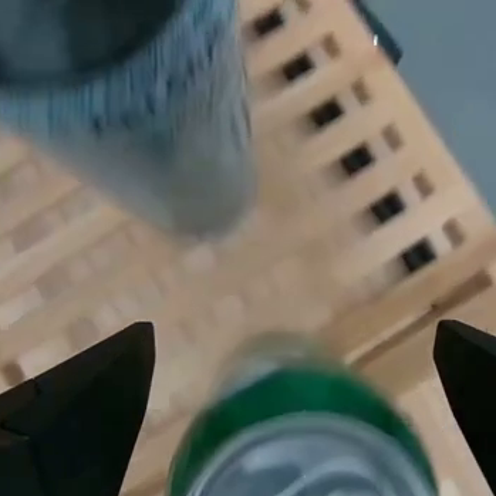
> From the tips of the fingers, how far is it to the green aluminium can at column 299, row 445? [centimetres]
The green aluminium can at column 299, row 445 is 2.5 centimetres away.
